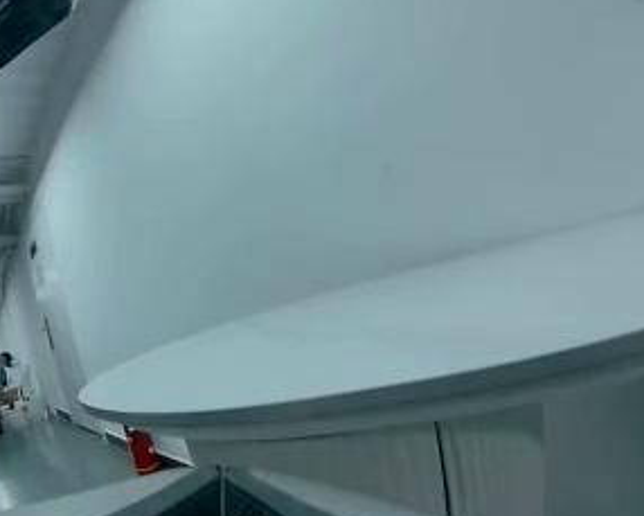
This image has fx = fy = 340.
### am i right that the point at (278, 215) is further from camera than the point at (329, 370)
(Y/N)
Y

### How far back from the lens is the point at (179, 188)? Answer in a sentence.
I'd estimate 109.3cm.

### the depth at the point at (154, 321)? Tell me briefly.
130.9cm or so.

